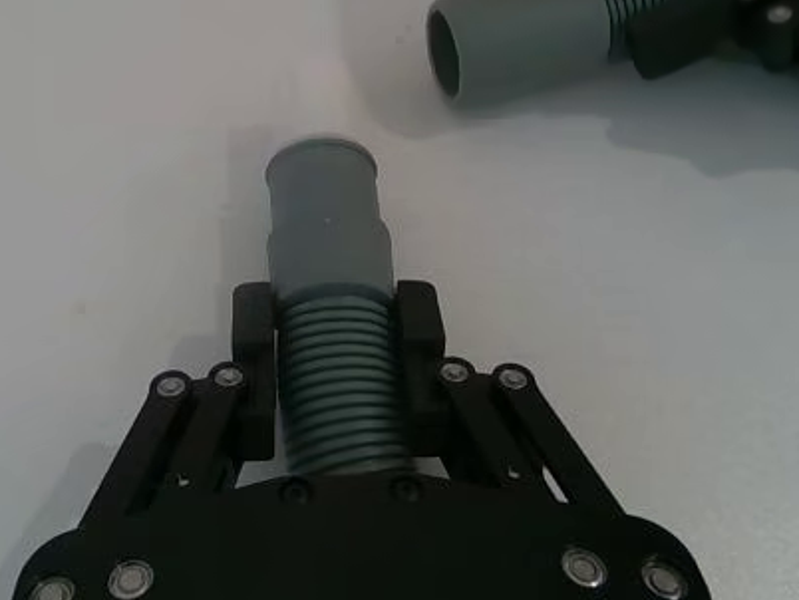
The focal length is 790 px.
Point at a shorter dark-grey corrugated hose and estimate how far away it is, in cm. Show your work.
Position in the image: (328, 241)
Opposite edges: (277, 310), (392, 300)
Size in pixels = sqrt((392 - 277)**2 + (310 - 300)**2) = 115 px
Physical size ~ 2.2 cm
Distance = focal length * physical size / size in pixels = 790 * 2.2 / 115 = 15.1 cm
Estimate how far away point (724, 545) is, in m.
0.135
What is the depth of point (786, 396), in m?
0.155
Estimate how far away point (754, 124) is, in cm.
20.5
